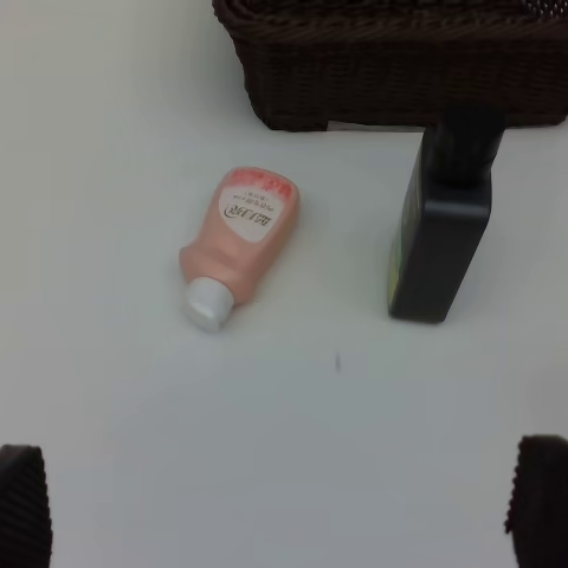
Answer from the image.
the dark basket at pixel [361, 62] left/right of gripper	Right.
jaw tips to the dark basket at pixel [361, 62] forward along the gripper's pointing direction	386 millimetres.
